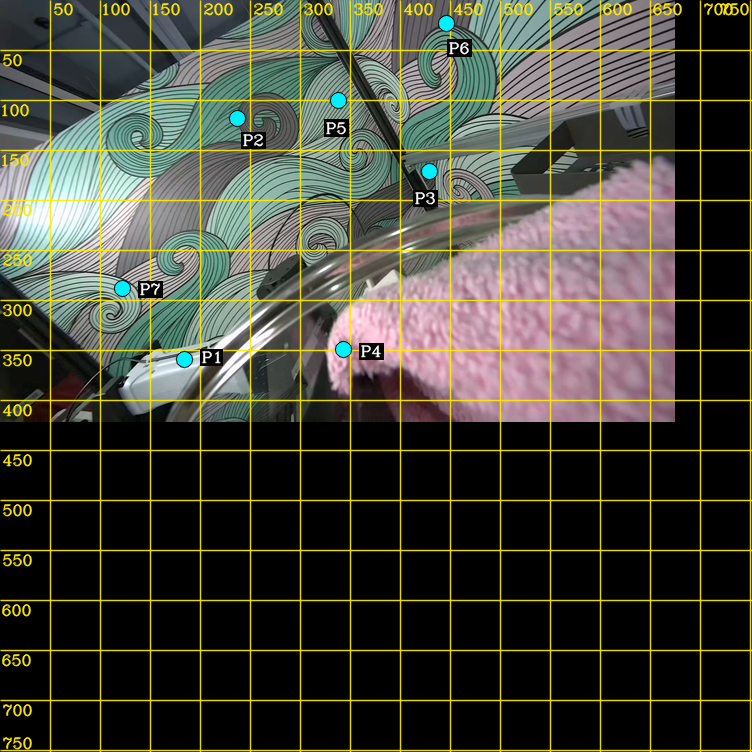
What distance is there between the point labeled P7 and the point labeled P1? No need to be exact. I'd say 18 in.
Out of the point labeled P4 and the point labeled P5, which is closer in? The point labeled P4, by the look of it.
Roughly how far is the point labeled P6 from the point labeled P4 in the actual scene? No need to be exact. Close to 21 in.
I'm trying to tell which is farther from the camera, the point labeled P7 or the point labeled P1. My answer is the point labeled P7.
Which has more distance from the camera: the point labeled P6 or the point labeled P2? It's the point labeled P2.
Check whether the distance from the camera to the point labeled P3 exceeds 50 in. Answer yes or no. no
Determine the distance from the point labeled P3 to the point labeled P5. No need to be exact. It comes to 14 in.
